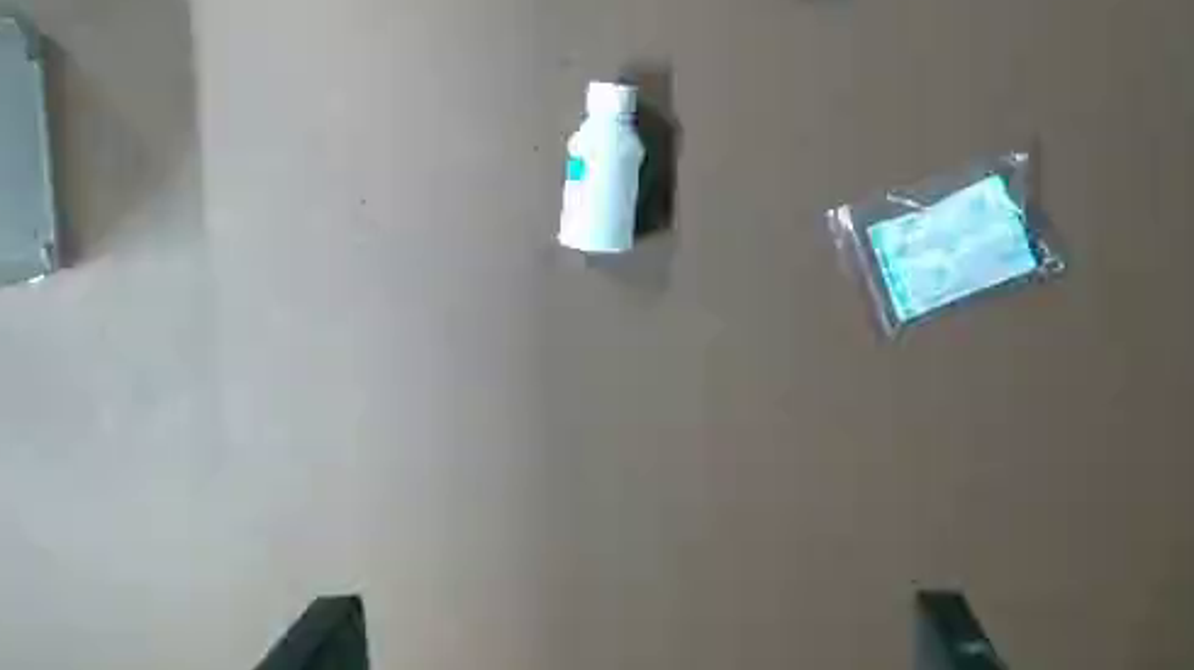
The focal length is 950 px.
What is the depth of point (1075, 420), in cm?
61.1
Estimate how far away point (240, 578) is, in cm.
64.1
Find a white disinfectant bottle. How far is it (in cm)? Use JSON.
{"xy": [607, 147], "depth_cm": 54.9}
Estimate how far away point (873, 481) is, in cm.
62.1
